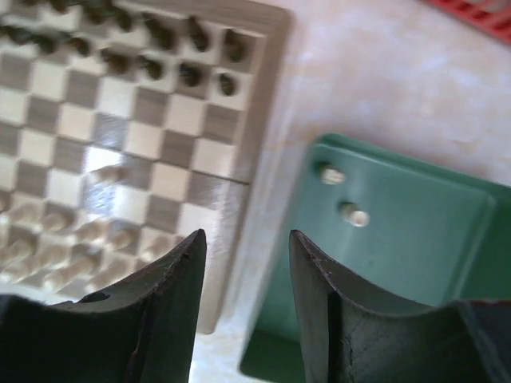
The camera sees the pawn seen at (153, 67) at a depth of twenty-five centimetres.
The gripper's remaining advance to be level with the board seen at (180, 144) is twelve centimetres.
The left/right gap between the gripper fingers and the pawn seen at (153, 67) measures eight centimetres to the left.
